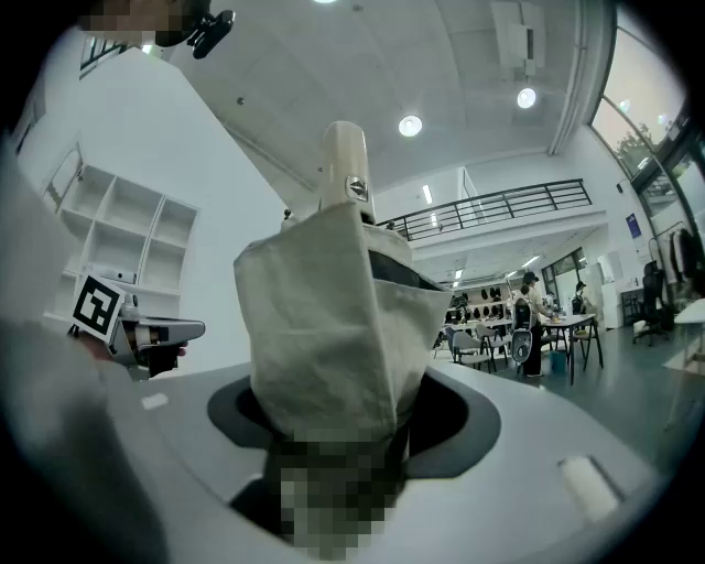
- Give me the range from the camera to the point at [394, 172]. Report lengths in meters. Leave out the unit.
= 4.19
- what's the gap in depth from the point at [215, 322] to the point at [384, 158]
Report lengths in meters. Leave out the unit.
= 2.92
- Is it the point at [381, 141] or the point at [282, 164] that's closer to the camera?
= point at [381, 141]
- So how far is the point at [381, 141] from the point at [480, 148]? Report lengths in meters. Leave out the unit.
= 2.61
